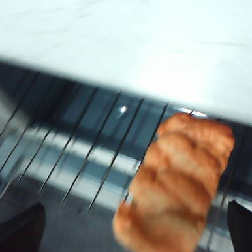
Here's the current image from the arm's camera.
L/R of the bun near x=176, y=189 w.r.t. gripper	Right
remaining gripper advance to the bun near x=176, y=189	52 mm
